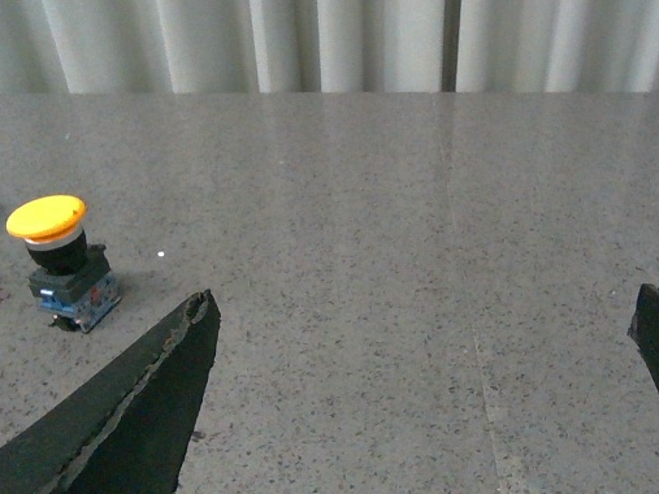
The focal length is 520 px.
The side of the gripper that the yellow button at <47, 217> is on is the left.
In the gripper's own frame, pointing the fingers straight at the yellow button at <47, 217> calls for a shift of 7 inches to the left and 4 inches down.
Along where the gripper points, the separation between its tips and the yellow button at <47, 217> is 7 inches.
